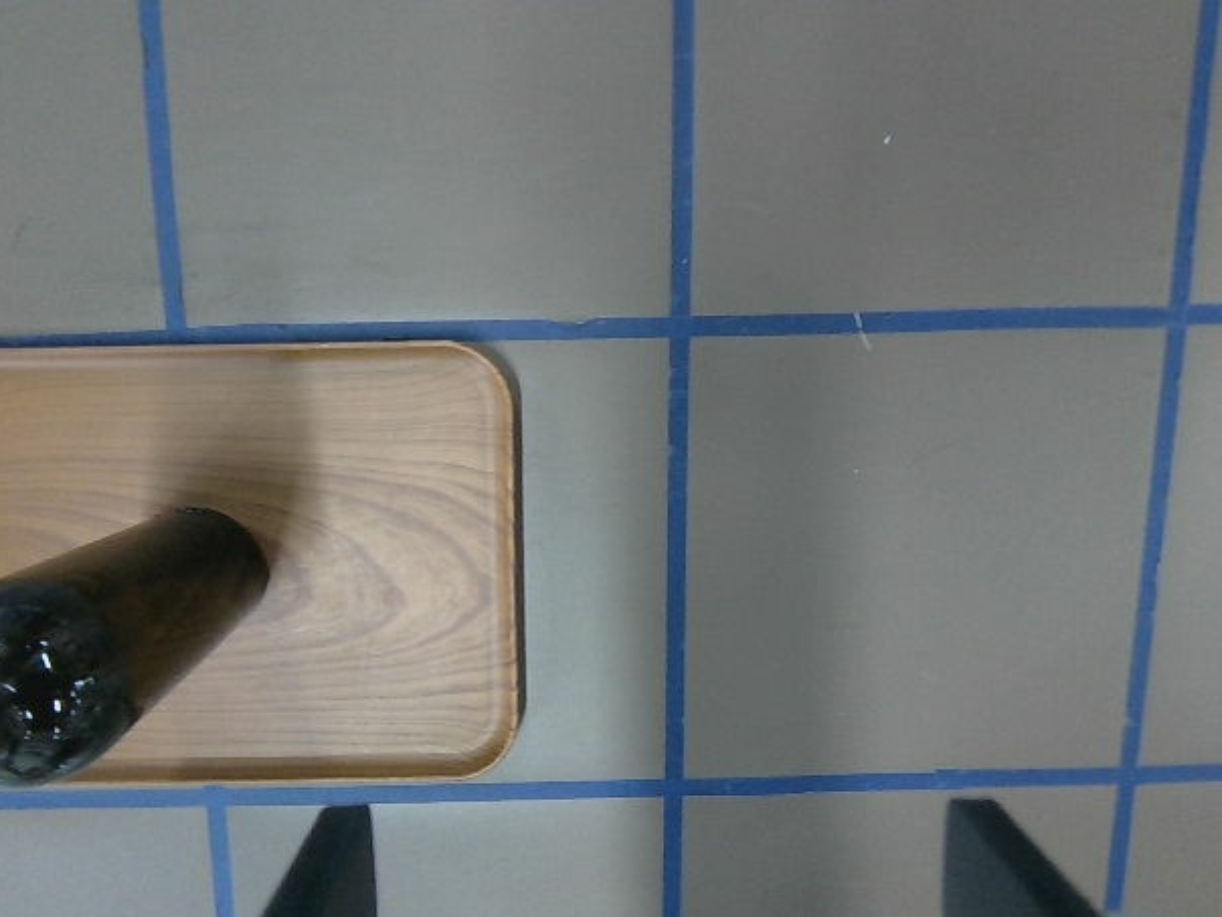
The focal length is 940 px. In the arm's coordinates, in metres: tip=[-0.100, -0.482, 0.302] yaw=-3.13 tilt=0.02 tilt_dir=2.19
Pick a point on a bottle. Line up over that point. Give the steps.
Bottle: pixel (51, 656)
Where the gripper would land: (601, 520)
Offset right in the picture ≈ -0.182 m
Offset up in the picture ≈ -0.011 m
Picture right, in the arm's axes = (cos(yaw), sin(yaw)) = (cos(-3.13), sin(-3.13)) = (-1.000, -0.012)
Picture up, in the arm's axes = (-sin(yaw), cos(yaw)) = (0.012, -1.000)
Move = offset right * picture right + offset up * picture up = -0.182 * (-1.000, -0.012) + (-0.011) * (0.012, -1.000) = (0.182, 0.013) m
New position = tip + move = (-0.100, -0.482) + (0.182, 0.013) = (0.082, -0.469) m
Distance to move = sqrt(0.182^2 + 0.013^2) = 0.182 m
Lined up before the move (within 0.02 m)? 0.182 >= 0.02, so no
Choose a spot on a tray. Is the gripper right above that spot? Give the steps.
Tray: pixel (365, 456)
Where the gripper would land: (601, 520)
Offset right in the picture ≈ -0.117 m
Offset up in the picture ≈ 0.035 m
Picture right, in the arm's axes = (cos(yaw), sin(yaw)) = (cos(-3.13), sin(-3.13)) = (-1.000, -0.012)
Picture up, in the arm's axes = (-sin(yaw), cos(yaw)) = (0.012, -1.000)
Move = offset right * picture right + offset up * picture up = -0.117 * (-1.000, -0.012) + 0.035 * (0.012, -1.000) = (0.117, -0.034) m
New position = tip + move = (-0.100, -0.482) + (0.117, -0.034) = (0.017, -0.516) m
Distance to move = sqrt(0.117^2 + (-0.034)^2) = 0.122 m
Lined up (within 0.02 m)? 0.122 >= 0.02, so no
